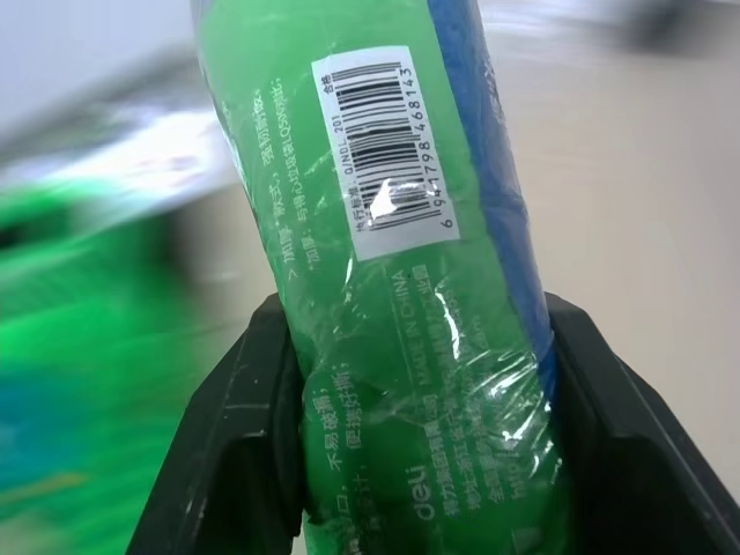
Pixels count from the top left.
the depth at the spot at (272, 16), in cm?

6.6 centimetres

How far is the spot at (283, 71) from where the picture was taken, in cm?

6.5 centimetres

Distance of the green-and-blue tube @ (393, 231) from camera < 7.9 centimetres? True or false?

true

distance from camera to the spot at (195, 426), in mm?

58 millimetres

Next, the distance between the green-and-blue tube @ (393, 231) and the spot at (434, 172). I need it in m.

0.010 metres

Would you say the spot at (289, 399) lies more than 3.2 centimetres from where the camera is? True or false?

true

